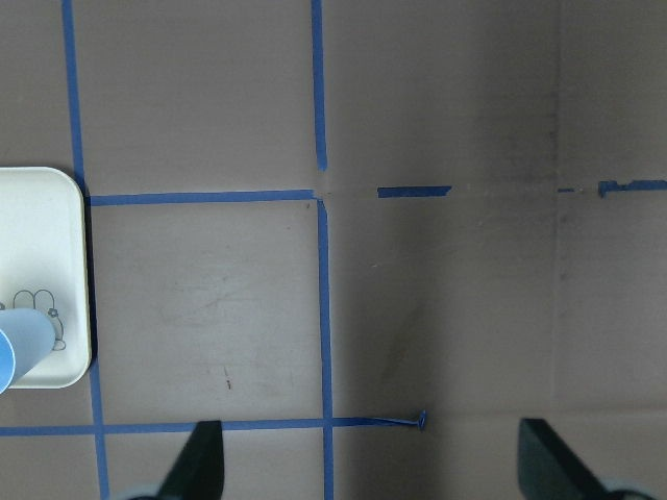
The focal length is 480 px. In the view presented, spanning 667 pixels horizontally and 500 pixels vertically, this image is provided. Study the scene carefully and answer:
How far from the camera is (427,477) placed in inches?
20.42

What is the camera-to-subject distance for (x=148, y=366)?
502 mm

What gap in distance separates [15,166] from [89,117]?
0.295 ft

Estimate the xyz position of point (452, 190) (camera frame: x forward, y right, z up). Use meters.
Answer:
(0.486, 0.116, 0.060)

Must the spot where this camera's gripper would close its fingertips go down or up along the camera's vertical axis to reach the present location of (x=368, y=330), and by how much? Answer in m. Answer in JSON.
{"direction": "down", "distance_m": 0.026}

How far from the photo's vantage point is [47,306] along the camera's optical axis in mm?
489

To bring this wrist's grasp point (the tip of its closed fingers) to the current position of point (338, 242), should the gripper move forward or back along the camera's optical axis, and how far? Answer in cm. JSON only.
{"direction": "forward", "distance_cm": 33.0}

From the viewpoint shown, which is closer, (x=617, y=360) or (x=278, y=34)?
(x=278, y=34)

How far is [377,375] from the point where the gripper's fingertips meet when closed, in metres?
0.354

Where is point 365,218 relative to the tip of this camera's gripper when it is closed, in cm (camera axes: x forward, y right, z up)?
(32.8, 1.6, 9.0)

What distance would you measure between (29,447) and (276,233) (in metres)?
0.349

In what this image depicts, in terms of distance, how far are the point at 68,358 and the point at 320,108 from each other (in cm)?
36.2

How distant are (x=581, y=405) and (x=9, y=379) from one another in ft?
1.806

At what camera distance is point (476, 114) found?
18.85 inches

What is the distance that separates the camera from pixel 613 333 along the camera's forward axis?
504mm

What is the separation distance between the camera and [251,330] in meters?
0.499

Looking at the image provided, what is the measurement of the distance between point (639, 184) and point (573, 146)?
0.079 meters

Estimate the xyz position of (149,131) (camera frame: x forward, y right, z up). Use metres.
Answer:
(0.477, -0.186, 0.117)

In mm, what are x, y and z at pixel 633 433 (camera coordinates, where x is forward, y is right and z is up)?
(517, 318, -199)

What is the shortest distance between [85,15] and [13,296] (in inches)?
11.37

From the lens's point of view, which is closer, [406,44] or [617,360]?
[406,44]

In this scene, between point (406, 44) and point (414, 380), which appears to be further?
point (414, 380)

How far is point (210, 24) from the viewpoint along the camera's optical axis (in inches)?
18.37

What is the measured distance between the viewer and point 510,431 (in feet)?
1.688

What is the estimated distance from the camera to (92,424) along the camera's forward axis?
0.507m
